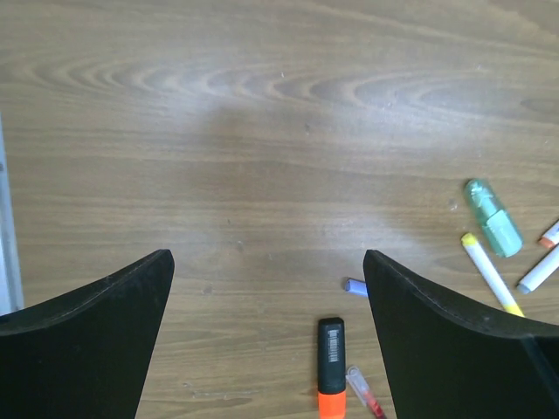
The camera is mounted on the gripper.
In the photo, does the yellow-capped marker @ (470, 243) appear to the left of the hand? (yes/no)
no
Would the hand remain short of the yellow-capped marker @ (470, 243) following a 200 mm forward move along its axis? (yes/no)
no
